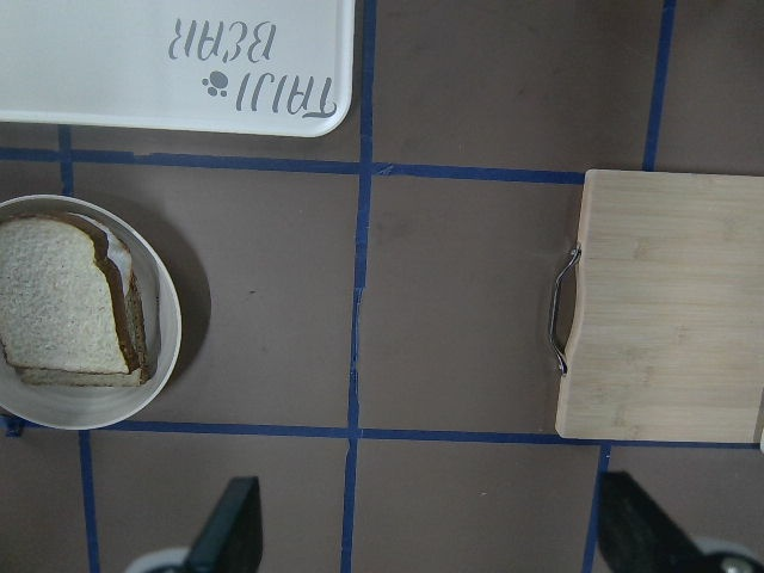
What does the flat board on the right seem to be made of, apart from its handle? Wood or bamboo
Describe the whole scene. A brown surface is divided into a grid by strips of blue tape. A round bowl holding slices of bread is on the left, a white tray is at the top left, and a flat board with a handle is on the right. Two dark gripper fingers show at the bottom edge.
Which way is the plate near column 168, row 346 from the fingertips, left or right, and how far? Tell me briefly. About 7.8 inches to the left.
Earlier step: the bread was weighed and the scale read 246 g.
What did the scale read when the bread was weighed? 246 g
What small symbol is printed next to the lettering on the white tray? A paw print
